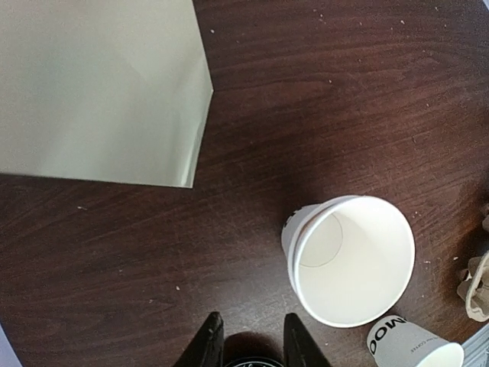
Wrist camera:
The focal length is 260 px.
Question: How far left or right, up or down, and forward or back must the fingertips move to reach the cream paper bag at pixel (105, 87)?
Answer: Left: 5 centimetres, up: 9 centimetres and forward: 2 centimetres

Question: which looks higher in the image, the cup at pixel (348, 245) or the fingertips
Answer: The cup at pixel (348, 245)

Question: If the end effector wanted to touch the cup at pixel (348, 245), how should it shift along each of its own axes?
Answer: Right: 10 centimetres, down: 6 centimetres and forward: 14 centimetres

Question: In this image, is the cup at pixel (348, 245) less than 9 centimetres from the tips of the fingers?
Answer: No

